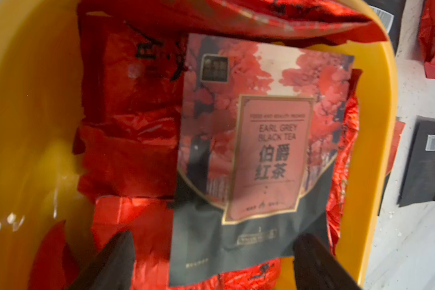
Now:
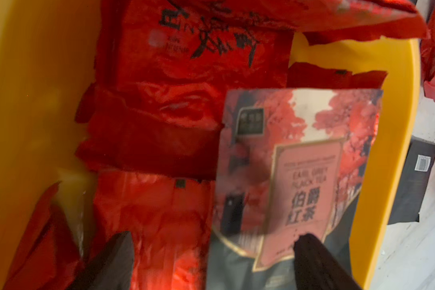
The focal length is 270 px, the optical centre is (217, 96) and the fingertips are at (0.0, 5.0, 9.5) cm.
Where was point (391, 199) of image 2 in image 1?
[381, 184]
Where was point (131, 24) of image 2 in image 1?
[110, 62]
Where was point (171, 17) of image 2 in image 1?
[146, 49]
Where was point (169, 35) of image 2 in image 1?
[146, 65]
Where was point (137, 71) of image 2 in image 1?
[121, 102]
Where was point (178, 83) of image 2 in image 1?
[153, 108]
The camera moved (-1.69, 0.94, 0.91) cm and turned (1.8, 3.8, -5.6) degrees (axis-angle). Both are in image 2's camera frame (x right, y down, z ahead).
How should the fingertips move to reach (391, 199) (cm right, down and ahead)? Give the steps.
Match in image 1: (381, 184)
Lens distortion: small
With the camera's turn undone = (381, 184) rotated by (-1.8, -3.8, 5.6) degrees = (350, 205)
Disparity in x = 350 - 391 = -41 px
Pixels from centre = 350 - 217 = 133 px
Depth = (focal length × move right - pixels from centre × move ahead) / disparity = (270 × (-1.69) - 133 × 0.91) / (-41) = (-456.3 - 121.03) / (-41) = -577.33 / (-41) = 14.1 cm
Right of the camera ≈ 9.1 cm
Down from the camera ≈ 5.0 cm
From the fingertips = (right, down, depth) - fingertips = (9.1, 5.0, 14.1) - (0.0, 5.0, 9.5) = (9.1, 0.0, 4.6) cm
Between the fingers? no
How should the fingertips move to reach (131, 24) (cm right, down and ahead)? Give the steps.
Match in image 1: (110, 62)
Lens distortion: small
With the camera's turn undone = (110, 62) rotated by (-1.8, -3.8, 5.6) degrees = (93, 58)
Disparity in x = 93 - 131 = -38 px
Pixels from centre = 93 - 217 = -124 px
Depth = (focal length × move right - pixels from centre × move ahead) / disparity = (270 × (-1.69) - (-124) × 0.91) / (-38) = (-456.3 - (-112.84)) / (-38) = -343.46 / (-38) = 9.0 cm
Right of the camera ≈ -2.9 cm
Down from the camera ≈ -2.2 cm
From the fingertips = (right, down, depth) - fingertips = (-2.9, -2.2, 9.0) - (0.0, 5.0, 9.5) = (-2.9, -7.2, -0.5) cm
Between the fingers? no
